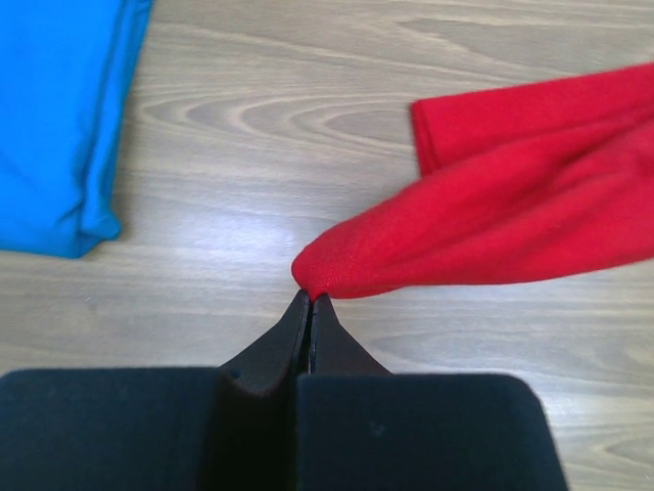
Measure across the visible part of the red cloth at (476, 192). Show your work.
Physical span: about 13.0 cm
Edges: (461, 95), (491, 283)
Span in pixels = sqrt((491 - 461)^2 + (283 - 95)^2) = 190 px
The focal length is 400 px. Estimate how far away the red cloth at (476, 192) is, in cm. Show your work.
Distance = focal length * physical span / span in pixels = 400 * 13.0 / 190 = 27.4 cm
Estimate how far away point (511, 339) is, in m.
0.270
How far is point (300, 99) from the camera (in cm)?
27.0
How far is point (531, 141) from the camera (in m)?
0.261
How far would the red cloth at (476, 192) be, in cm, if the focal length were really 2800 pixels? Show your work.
Distance = focal length * physical span / span in pixels = 2800 * 13.0 / 190 = 191.6 cm
